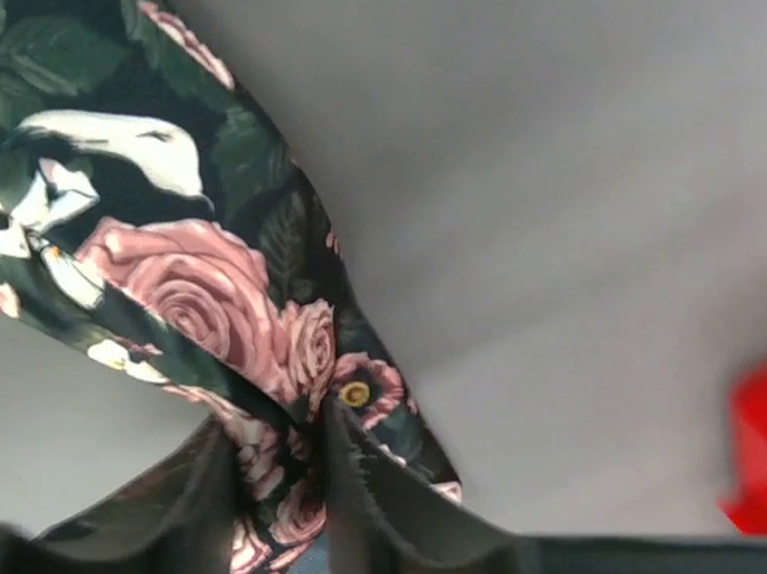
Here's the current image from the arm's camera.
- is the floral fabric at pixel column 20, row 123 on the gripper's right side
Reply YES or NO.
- NO
